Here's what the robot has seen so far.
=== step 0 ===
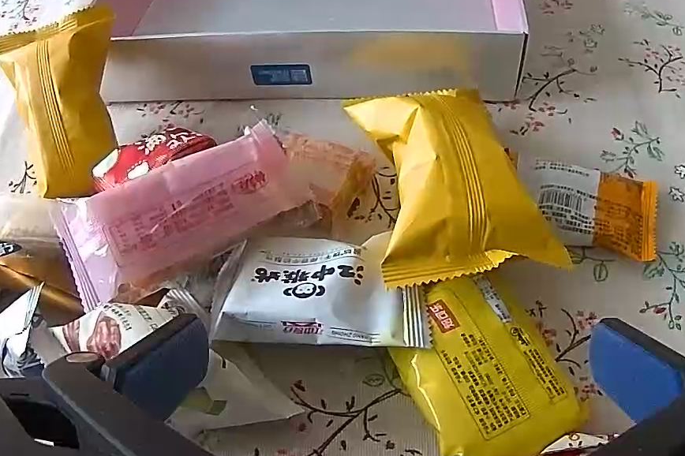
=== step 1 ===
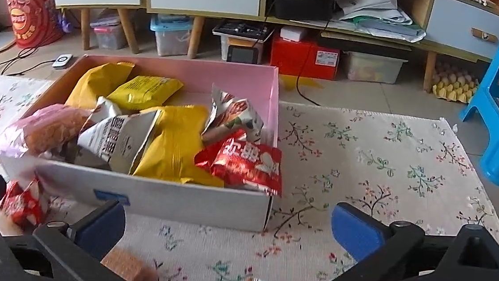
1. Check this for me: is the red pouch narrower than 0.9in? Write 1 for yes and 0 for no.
0
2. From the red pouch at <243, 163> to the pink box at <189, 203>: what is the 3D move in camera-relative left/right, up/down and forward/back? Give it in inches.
1.6in to the left, 1.2in down, 0.2in forward.
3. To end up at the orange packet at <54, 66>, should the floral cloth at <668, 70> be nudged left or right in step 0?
Left.
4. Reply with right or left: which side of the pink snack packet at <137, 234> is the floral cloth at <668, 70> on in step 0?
Right.
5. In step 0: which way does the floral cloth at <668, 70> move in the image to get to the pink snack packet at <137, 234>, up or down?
Down.
